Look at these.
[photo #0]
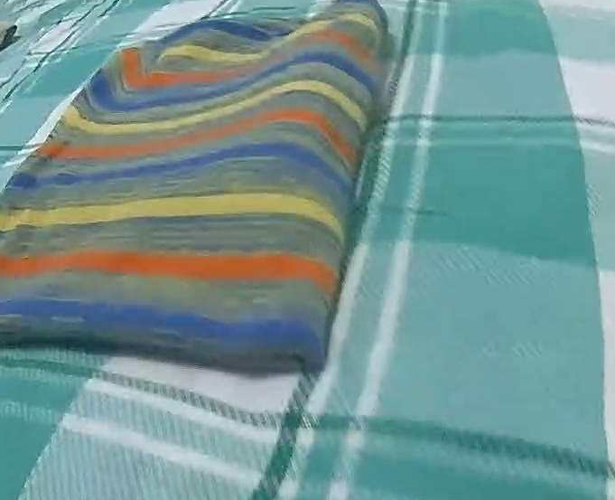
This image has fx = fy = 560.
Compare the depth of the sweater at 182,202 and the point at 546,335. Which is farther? The sweater at 182,202 is further.
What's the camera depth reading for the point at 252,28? That's 37.3 cm.
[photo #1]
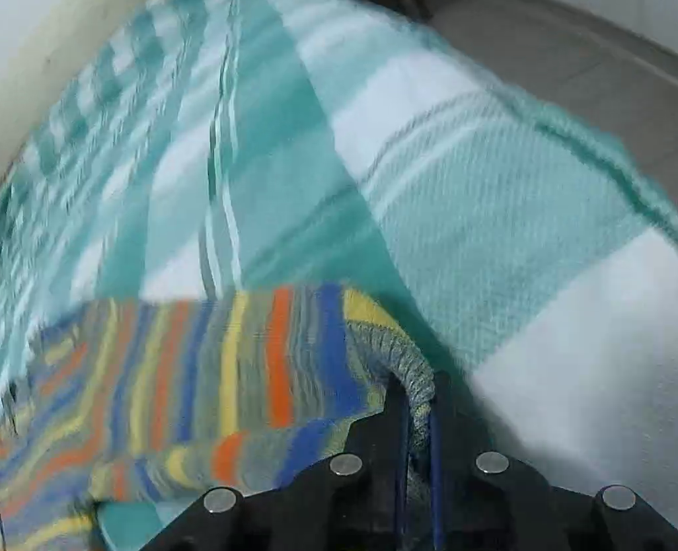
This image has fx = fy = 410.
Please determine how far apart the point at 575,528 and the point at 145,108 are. Best guess: 87.6 cm.
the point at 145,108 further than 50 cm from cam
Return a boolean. true
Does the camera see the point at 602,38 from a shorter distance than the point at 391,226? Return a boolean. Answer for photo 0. false
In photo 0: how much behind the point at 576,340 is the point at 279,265 The point at 279,265 is farther by 2.7 cm.
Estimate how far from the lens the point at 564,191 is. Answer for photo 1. Looks like 9.9 cm.
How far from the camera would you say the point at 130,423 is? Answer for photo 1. Estimated at 18.2 cm.
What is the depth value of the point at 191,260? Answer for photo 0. About 20.2 cm.
